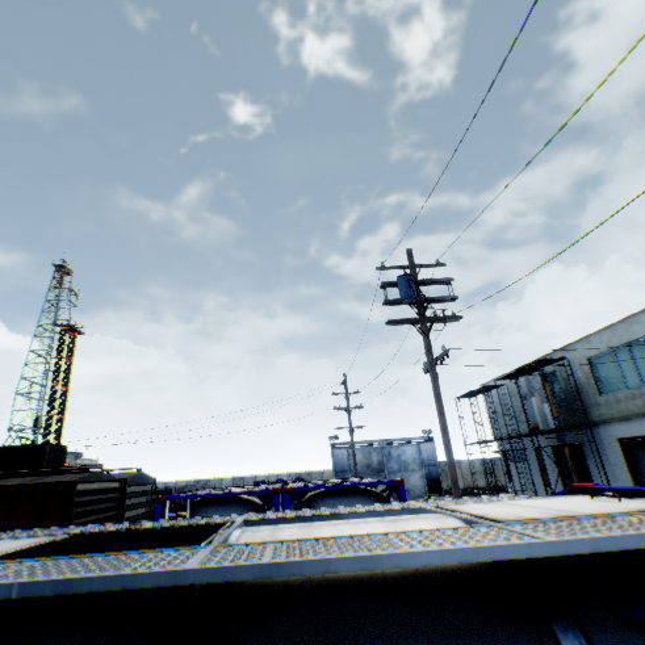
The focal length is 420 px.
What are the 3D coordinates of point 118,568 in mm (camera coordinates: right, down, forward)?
(-946, 1121, 1963)

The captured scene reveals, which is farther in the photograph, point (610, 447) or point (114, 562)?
point (610, 447)

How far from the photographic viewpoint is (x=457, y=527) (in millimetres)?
2534

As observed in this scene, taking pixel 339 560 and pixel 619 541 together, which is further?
pixel 619 541

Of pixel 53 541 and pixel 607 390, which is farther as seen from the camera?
pixel 607 390

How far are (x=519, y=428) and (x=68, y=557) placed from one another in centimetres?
3918

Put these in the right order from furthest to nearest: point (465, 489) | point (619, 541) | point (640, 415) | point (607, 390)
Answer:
point (465, 489) > point (607, 390) > point (640, 415) > point (619, 541)

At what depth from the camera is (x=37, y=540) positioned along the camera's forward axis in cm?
327

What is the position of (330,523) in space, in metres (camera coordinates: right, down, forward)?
(0.04, 1.42, 3.14)

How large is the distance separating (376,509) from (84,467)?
11.3 m

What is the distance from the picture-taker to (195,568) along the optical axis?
184 centimetres

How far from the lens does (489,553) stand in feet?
6.41

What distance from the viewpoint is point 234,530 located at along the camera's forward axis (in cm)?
313

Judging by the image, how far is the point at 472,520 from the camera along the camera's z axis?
111 inches

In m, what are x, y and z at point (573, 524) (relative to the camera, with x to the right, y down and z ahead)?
(1.31, 1.06, 2.43)

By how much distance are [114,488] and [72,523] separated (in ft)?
9.02

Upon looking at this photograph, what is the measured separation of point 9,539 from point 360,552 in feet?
10.7

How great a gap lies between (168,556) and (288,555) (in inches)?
25.7

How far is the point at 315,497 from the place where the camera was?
35.1 feet

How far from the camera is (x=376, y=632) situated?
2.04 meters

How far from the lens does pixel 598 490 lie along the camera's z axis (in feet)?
14.2

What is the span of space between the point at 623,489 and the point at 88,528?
15.8 feet

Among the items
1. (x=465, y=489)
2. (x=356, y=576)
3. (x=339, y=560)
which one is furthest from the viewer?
(x=465, y=489)
